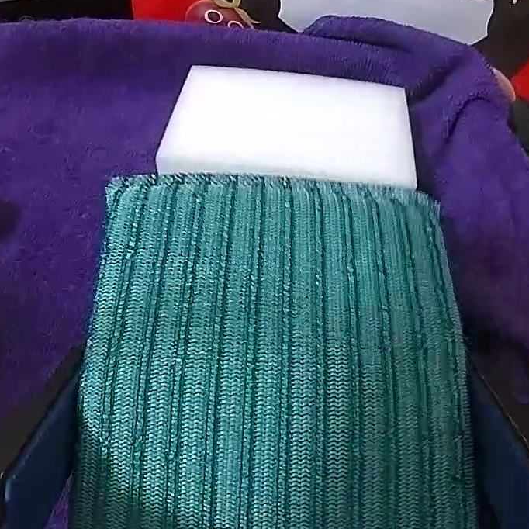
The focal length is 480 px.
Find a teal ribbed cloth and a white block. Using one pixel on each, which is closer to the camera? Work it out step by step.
Teal ribbed cloth: pixel (273, 479), depth ≈ 8.2 cm
White block: pixel (234, 119), depth ≈ 15.1 cm
Compare the depths: 8.2 < 15.1
Closer: teal ribbed cloth
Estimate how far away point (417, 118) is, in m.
0.170
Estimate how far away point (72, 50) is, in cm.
18.6
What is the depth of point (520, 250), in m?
0.125
